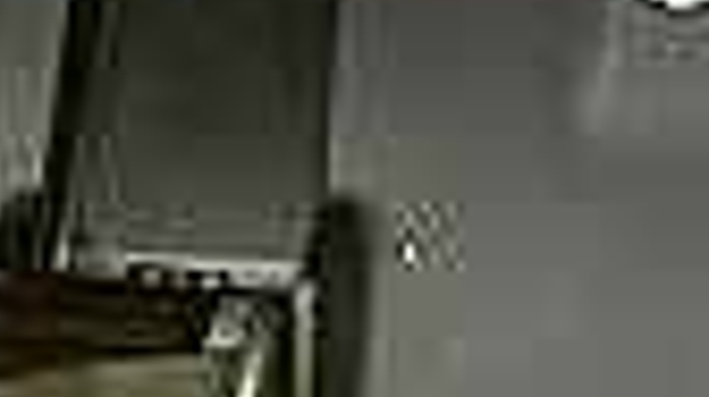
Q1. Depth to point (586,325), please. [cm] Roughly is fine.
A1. around 39 centimeters

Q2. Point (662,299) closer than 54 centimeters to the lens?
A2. yes

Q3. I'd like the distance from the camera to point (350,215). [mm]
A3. around 411 millimeters

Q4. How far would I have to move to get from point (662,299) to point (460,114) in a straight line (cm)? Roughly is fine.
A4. around 13 centimeters

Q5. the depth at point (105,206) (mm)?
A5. around 484 millimeters

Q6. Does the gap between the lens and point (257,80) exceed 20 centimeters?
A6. yes

